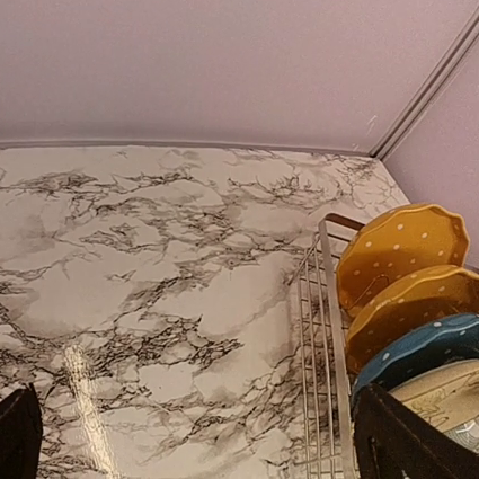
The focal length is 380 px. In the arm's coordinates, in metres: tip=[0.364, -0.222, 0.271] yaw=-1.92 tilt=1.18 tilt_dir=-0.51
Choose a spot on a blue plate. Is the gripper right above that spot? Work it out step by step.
Blue plate: at (460, 337)
Spot straight below the gripper: (94, 462)
Error right in the picture ≈ 0.302 m
Error up in the picture ≈ 0.079 m
Picture right, in the arm's axes = (cos(yaw), sin(yaw)) = (cos(-1.92), sin(-1.92)) = (-0.342, -0.940)
Picture up, in the arm's axes = (-sin(yaw), cos(yaw)) = (0.940, -0.342)
Move = error right · picture right + error up · picture up = 0.302 · (-0.342, -0.940) + 0.079 · (0.940, -0.342) = (-0.029, -0.311) m
New position = tip + move = (0.364, -0.222) + (-0.029, -0.311) = (0.335, -0.533) m
Distance to move = √((-0.029)² + (-0.311)²) = 0.312 m
Lined up (within 0.02 m)? 0.312 ≥ 0.02, so no
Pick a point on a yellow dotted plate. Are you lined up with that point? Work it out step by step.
Yellow dotted plate: at (432, 293)
Spot straight below the gripper: (94, 462)
Error right in the picture ≈ 0.311 m
Error up in the picture ≈ 0.142 m
Picture right, in the arm's axes = (cos(yaw), sin(yaw)) = (cos(-1.92), sin(-1.92)) = (-0.342, -0.940)
Picture up, in the arm's axes = (-sin(yaw), cos(yaw)) = (0.940, -0.342)
Move = error right · picture right + error up · picture up = 0.311 · (-0.342, -0.940) + 0.142 · (0.940, -0.342) = (0.027, -0.341) m
New position = tip + move = (0.364, -0.222) + (0.027, -0.341) = (0.391, -0.563) m
Distance to move = √(0.027² + (-0.341)²) = 0.342 m
Lined up (within 0.02 m)? 0.342 ≥ 0.02, so no
